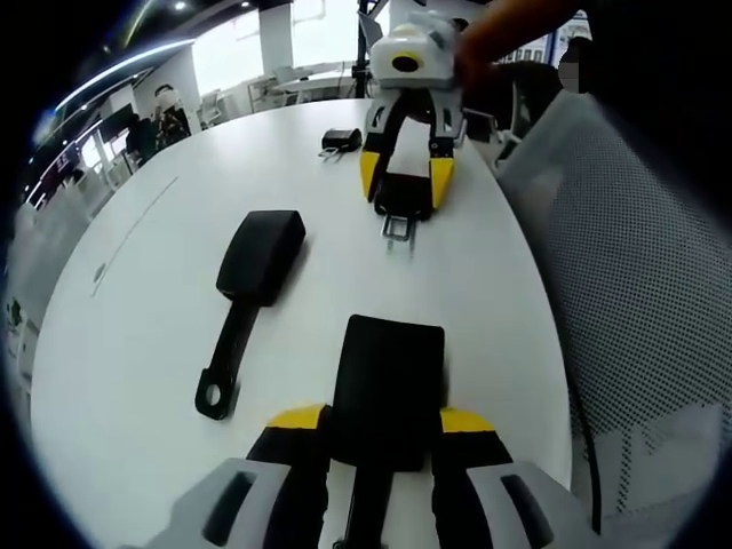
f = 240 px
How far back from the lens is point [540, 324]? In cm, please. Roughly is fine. 15 cm
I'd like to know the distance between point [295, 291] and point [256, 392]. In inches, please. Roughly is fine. 3 in
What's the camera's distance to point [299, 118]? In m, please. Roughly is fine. 0.43 m
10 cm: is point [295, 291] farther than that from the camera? yes
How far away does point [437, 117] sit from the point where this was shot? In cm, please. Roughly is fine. 18 cm
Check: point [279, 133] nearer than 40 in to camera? yes
